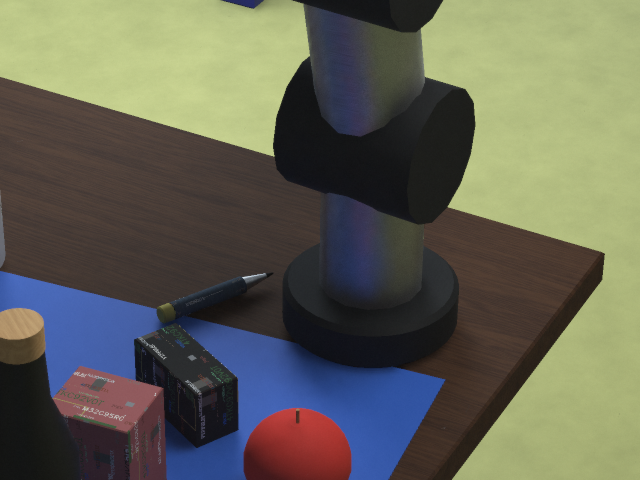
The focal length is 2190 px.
**Question:** How much deeper does the point at (x=99, y=127) sit in the image than the box at (x=189, y=384)?
**Answer:** Something like 0.37 metres.

**Question:** How much deeper does the marker at (x=208, y=297) sit in the image than the point at (x=17, y=350)?
**Answer:** Something like 0.41 metres.

**Question:** How much deeper does the point at (x=250, y=60) sit in the image than the point at (x=204, y=418)?
**Answer:** Something like 1.91 metres.

**Question:** how far away is the point at (x=450, y=226) from the camera in this shot
**Answer:** Its depth is about 1.73 metres.

**Question:** Compute the depth of the point at (x=318, y=287) in camera coordinates.
**Answer:** The point at (x=318, y=287) sits about 1.59 metres away.

**Question:** What's the camera's distance to the point at (x=461, y=143)?
**Answer:** 1.53 metres from the camera.

**Question:** What's the as-the-crow-flies distance from the marker at (x=208, y=297) to the box at (x=189, y=384)?
**Answer:** Estimated: 0.16 metres.

